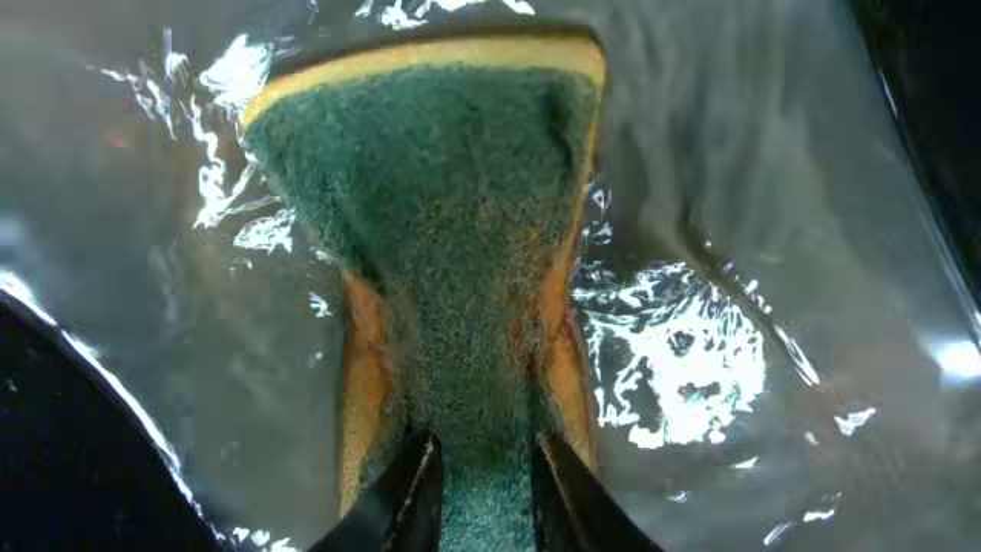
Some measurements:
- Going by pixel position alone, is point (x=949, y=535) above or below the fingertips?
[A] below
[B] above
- A
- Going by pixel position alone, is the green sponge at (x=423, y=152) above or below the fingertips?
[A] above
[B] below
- A
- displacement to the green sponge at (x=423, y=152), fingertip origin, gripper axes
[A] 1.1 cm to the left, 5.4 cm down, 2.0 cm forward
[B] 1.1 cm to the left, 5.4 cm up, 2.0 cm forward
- B
